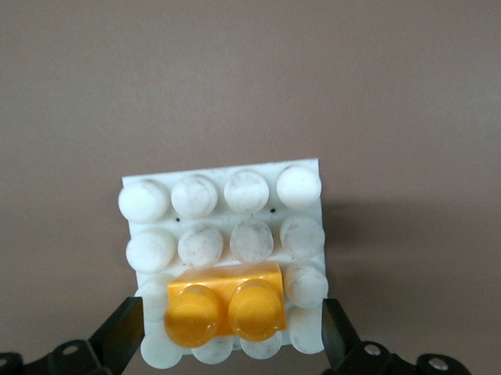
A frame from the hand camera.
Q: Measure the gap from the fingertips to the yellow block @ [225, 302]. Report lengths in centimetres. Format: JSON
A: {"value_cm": 0.5}
